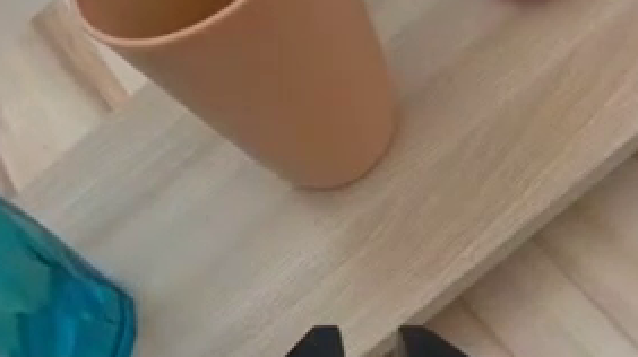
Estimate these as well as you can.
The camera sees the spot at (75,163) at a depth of 38.4 centimeters.
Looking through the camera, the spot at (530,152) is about 28.7 centimeters away.
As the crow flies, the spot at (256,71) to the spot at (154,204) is 14.5 centimeters.
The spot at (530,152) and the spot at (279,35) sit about 12.2 centimeters from each other.
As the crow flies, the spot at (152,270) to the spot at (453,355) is 25.6 centimeters.
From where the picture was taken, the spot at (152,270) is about 33.1 centimeters away.
